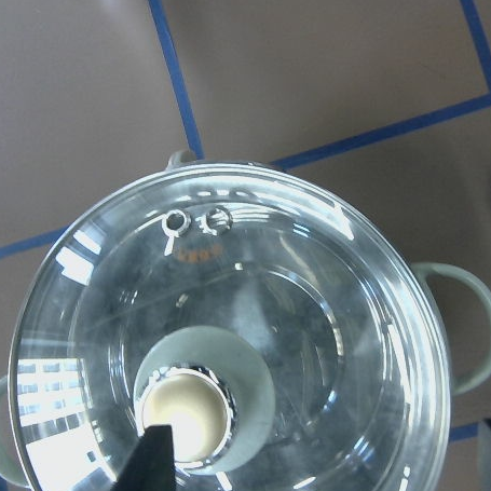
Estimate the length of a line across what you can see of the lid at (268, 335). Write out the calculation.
Physical size ≈ 24.1 cm
Endpoints: (15, 335), (441, 335)
Size in the image = 441 - 15 = 426 px
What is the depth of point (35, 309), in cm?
29.2
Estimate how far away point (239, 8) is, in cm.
41.5
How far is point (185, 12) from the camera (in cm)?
42.1
